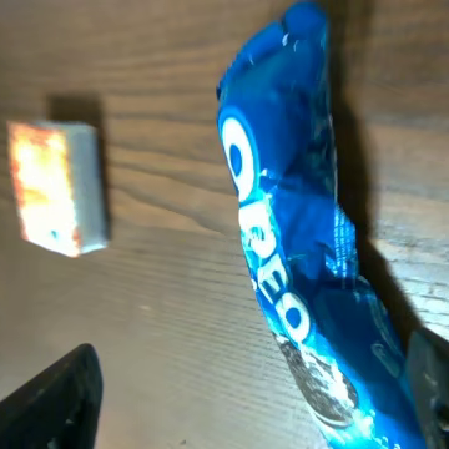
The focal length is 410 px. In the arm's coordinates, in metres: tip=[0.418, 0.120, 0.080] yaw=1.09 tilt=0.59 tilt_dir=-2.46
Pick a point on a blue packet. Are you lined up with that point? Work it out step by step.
Blue packet: pixel (324, 311)
Going straight down, the gripper lands at: (337, 286)
Error right in the image ≈ -0.002 m
Error up in the image ≈ -0.008 m
Image right, in the arm's axes = (cos(yaw), sin(yaw)) = (cos(1.09), sin(1.09)) = (0.462, 0.887)
Image up, in the arm's axes = (-sin(yaw), cos(yaw)) = (-0.887, 0.462)
Move = error right * image right + error up * image up = -0.002 * (0.462, 0.887) + (-0.008) * (-0.887, 0.462) = (0.006, -0.005) m
Goal = tip + move = (0.418, 0.120) + (0.006, -0.005) = (0.424, 0.115) m
Distance to move = sqrt(0.006^2 + (-0.005)^2) = 0.008 m
Lined up (within 0.02 m)? 0.008 < 0.02, so yes
